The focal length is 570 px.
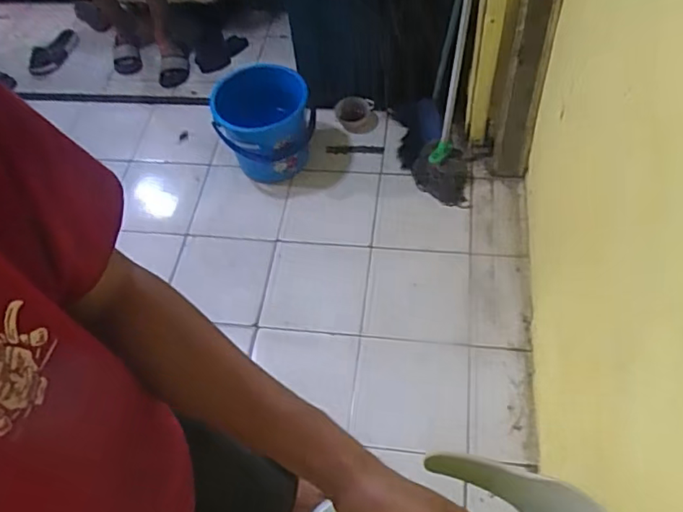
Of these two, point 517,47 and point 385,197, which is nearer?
point 517,47

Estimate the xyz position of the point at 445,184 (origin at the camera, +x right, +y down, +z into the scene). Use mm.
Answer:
(317, -216, 1738)

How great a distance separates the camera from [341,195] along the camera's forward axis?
1.760m

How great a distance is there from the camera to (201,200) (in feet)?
5.937

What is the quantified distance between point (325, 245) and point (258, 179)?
1.152 ft

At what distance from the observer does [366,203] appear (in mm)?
1737

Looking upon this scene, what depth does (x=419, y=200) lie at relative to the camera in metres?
1.787

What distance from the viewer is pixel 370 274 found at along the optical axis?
1.645m

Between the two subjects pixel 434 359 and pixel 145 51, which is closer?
pixel 434 359

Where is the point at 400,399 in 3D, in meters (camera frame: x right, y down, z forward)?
(0.153, 0.374, 1.483)

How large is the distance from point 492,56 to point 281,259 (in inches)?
33.79

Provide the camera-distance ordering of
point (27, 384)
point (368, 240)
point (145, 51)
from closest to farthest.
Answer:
point (27, 384), point (368, 240), point (145, 51)

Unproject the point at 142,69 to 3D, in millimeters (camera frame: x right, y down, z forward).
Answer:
(-742, -696, 2132)

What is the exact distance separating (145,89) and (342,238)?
102.3 centimetres

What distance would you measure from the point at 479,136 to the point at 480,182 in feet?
0.583

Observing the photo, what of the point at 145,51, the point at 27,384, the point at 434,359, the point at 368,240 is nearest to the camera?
the point at 27,384

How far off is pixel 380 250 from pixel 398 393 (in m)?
0.419

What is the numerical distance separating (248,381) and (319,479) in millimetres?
89

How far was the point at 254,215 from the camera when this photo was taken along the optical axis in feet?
5.806

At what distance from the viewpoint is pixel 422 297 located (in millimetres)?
1594

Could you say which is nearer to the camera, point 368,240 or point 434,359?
point 434,359

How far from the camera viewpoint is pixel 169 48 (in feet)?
6.851

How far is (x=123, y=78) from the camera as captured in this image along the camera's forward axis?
2139 millimetres
